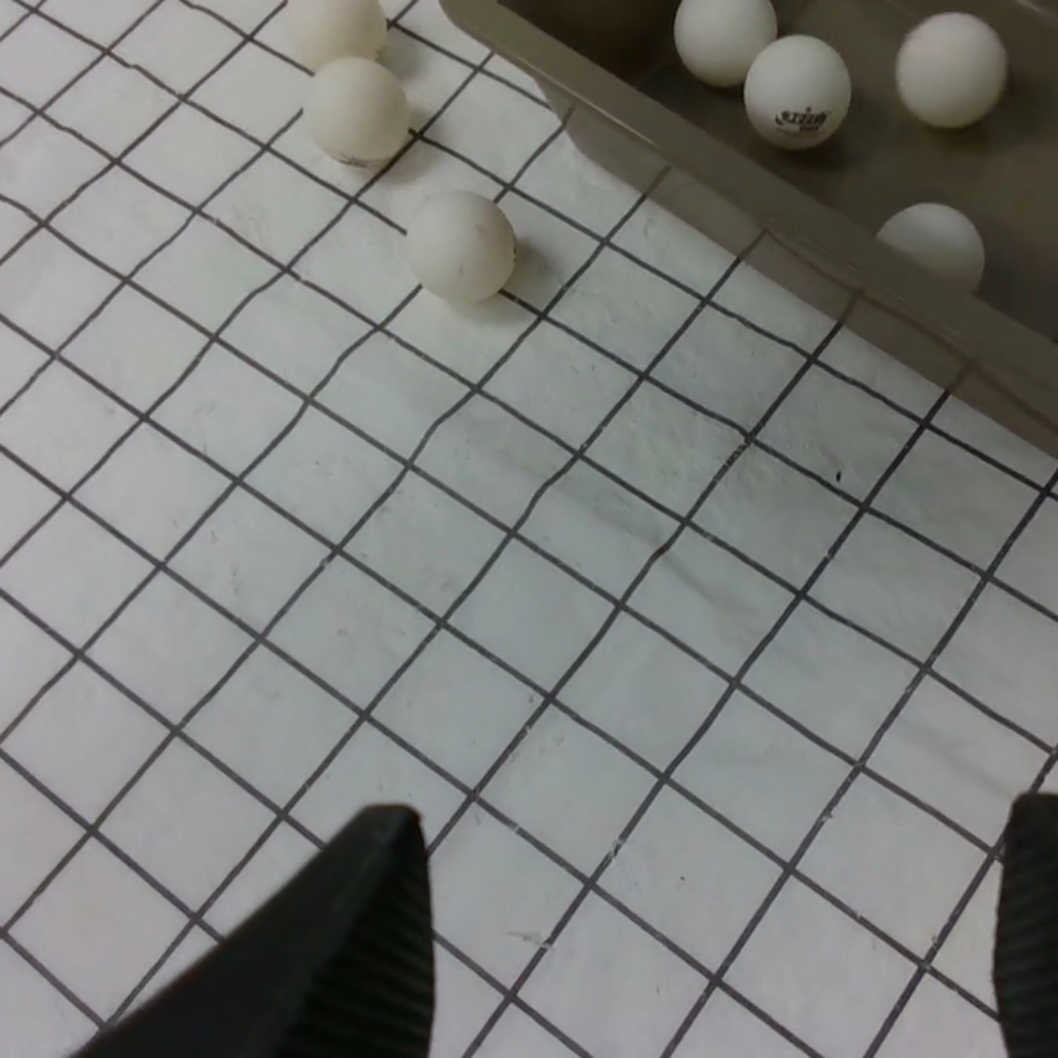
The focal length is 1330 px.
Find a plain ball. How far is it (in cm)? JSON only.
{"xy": [952, 56], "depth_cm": 49.6}
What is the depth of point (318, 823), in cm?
42.9
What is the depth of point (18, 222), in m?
0.53
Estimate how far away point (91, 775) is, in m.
0.44
